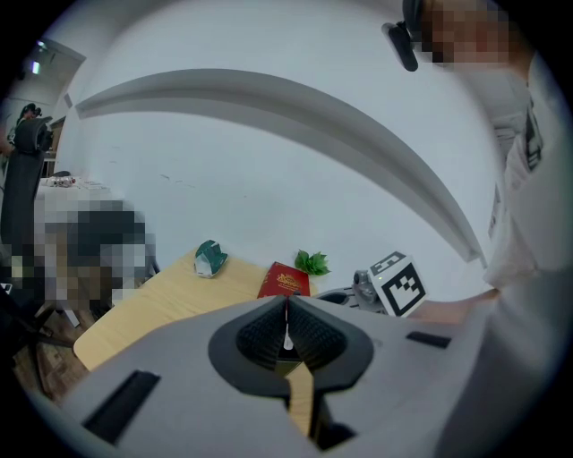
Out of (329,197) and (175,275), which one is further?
(329,197)

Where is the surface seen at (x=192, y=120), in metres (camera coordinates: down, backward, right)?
(-0.544, -0.482, -0.475)

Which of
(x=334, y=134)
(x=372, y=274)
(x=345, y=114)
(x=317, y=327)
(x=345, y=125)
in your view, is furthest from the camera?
(x=334, y=134)

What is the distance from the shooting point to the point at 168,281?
0.33 m

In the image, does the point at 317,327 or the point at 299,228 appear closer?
the point at 317,327

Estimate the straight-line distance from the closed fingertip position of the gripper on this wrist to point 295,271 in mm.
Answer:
538

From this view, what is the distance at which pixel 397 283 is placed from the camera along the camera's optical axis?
0.429 feet

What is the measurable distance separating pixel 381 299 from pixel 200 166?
2.493 ft

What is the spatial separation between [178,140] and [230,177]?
0.37m

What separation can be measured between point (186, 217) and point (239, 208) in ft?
0.96

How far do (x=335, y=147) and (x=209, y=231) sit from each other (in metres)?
0.71

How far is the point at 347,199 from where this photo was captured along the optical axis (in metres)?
0.59

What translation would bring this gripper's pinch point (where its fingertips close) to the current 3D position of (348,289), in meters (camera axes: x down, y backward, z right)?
(0.056, -0.109, 0.103)

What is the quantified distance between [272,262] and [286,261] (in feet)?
0.22

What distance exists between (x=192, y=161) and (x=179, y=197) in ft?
0.62

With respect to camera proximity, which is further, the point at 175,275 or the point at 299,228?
the point at 299,228

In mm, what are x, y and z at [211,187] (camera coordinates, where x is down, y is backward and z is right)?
(-192, -565, -348)

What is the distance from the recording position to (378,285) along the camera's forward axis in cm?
14.1

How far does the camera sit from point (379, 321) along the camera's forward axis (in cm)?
5.4

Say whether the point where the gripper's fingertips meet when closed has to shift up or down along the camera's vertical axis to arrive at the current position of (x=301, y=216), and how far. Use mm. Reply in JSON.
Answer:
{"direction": "up", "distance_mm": 107}

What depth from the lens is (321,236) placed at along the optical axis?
629 mm

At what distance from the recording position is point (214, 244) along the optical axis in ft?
1.73

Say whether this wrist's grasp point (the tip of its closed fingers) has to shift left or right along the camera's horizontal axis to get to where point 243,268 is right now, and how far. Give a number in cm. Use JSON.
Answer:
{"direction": "left", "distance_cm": 20.4}

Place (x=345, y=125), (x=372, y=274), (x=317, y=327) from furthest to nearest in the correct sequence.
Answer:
(x=345, y=125), (x=372, y=274), (x=317, y=327)

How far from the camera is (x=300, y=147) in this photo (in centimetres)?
53.5

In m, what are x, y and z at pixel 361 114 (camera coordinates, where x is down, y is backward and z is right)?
(-0.421, -0.373, 0.274)

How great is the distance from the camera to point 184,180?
551mm
